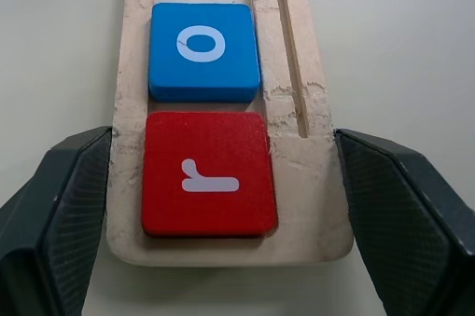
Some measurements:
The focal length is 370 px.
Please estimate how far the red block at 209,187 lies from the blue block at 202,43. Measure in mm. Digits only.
42

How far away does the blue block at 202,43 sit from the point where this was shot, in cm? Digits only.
10.5

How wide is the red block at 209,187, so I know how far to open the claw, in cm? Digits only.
3.1

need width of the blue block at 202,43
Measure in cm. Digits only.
3.1

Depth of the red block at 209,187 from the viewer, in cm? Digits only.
8.8

